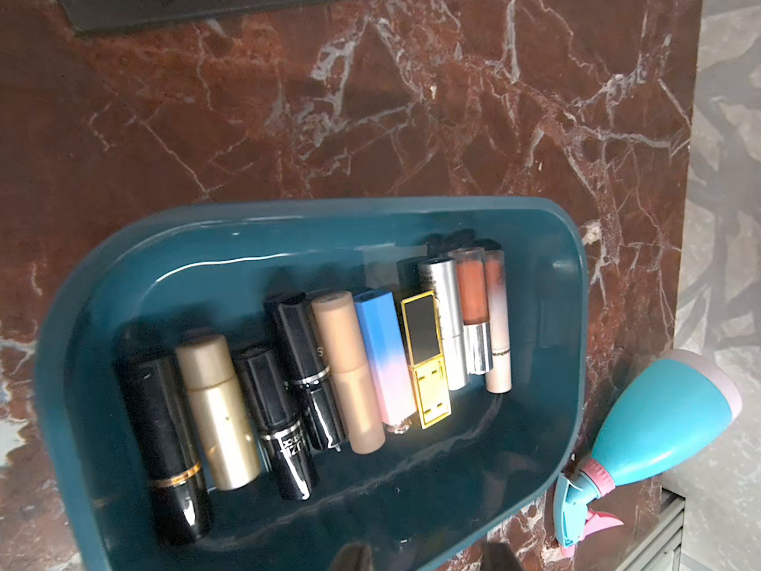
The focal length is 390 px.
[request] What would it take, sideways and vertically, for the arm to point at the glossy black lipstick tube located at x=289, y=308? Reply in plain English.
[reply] The sideways and vertical offset from the gripper's axis to the glossy black lipstick tube located at x=289, y=308 is 62 millimetres left and 19 millimetres up.
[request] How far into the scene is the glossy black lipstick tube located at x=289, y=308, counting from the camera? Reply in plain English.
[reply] The depth of the glossy black lipstick tube located at x=289, y=308 is 181 millimetres.
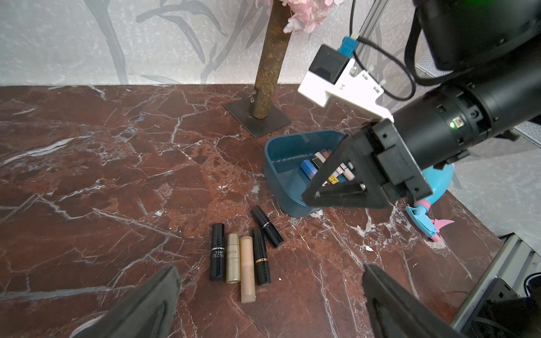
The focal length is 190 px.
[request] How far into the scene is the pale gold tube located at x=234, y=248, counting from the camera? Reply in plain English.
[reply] The depth of the pale gold tube located at x=234, y=248 is 290 millimetres.
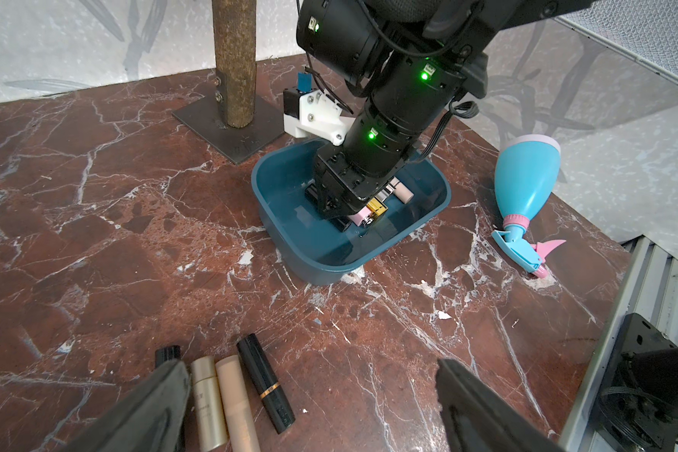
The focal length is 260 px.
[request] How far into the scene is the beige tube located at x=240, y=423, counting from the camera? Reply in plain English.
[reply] The depth of the beige tube located at x=240, y=423 is 208 millimetres.
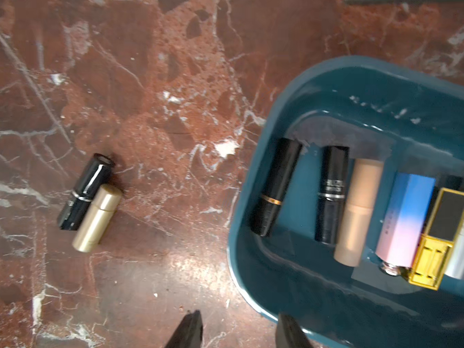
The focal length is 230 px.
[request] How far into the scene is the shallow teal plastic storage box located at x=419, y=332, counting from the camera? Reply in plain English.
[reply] The depth of the shallow teal plastic storage box is 196 millimetres.
